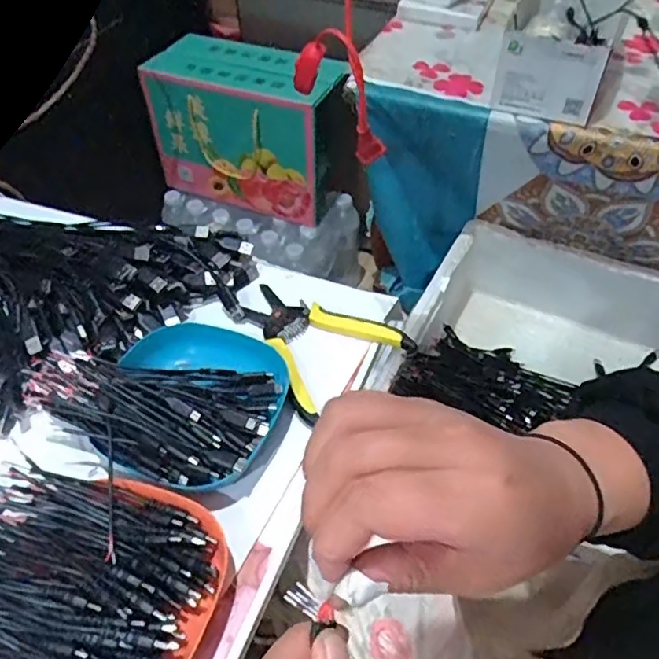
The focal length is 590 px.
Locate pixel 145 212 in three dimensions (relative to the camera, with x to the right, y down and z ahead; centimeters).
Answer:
(-35.8, -22.8, 114.7)

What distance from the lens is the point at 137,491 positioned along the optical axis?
401 millimetres

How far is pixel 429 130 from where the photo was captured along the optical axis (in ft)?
2.58

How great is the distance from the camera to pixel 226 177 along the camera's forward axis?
1043mm

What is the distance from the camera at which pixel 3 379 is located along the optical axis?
478 mm

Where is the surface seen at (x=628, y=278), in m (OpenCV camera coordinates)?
(0.442, -0.075, 0.867)

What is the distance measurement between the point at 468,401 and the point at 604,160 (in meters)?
0.34

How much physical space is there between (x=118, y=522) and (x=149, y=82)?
2.610 ft

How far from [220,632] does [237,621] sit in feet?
0.04

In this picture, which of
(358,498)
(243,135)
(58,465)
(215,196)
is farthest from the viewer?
(215,196)

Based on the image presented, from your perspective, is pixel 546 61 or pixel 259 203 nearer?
pixel 546 61

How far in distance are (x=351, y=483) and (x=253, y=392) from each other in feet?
0.88

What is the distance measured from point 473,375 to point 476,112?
1.092 feet

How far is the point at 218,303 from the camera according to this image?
1.795ft

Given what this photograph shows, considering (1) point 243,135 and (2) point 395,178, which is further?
(1) point 243,135

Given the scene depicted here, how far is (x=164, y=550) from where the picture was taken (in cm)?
37.2

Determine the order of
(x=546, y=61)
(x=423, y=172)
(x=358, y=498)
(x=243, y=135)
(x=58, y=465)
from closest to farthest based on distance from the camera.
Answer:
1. (x=358, y=498)
2. (x=58, y=465)
3. (x=546, y=61)
4. (x=423, y=172)
5. (x=243, y=135)

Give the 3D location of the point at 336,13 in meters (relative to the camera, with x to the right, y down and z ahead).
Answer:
(0.012, -0.496, 0.924)

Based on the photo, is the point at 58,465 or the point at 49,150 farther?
the point at 49,150

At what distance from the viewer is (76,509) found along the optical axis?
0.39 m

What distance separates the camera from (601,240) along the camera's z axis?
2.777 feet

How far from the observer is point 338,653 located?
0.20 m

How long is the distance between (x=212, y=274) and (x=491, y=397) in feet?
1.28
